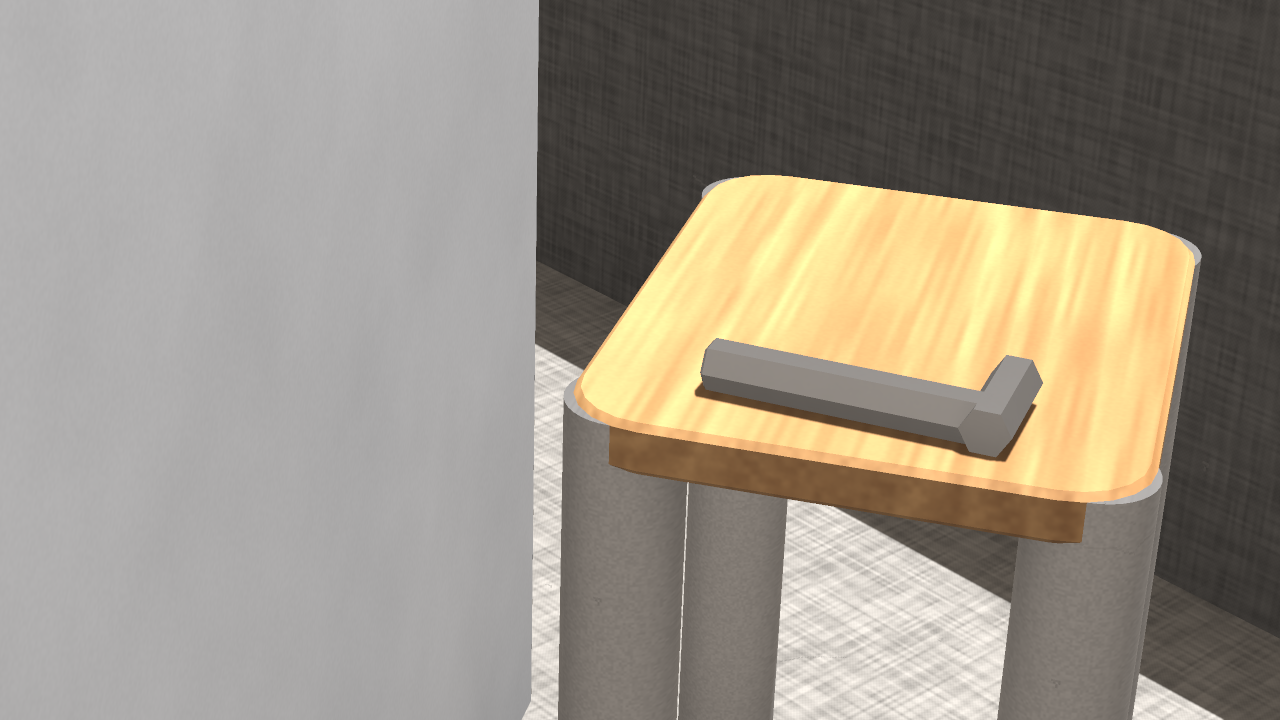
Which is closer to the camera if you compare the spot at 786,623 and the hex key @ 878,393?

The hex key @ 878,393 is closest.

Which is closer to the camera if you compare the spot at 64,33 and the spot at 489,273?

The spot at 64,33 is closest.

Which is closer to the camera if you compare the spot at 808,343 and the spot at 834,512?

The spot at 808,343 is closest.

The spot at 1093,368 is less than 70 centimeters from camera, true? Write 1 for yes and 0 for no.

1

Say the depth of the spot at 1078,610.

About 31.1 centimeters from the camera.

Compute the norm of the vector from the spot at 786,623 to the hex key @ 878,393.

Somewhere around 19.4 centimeters.

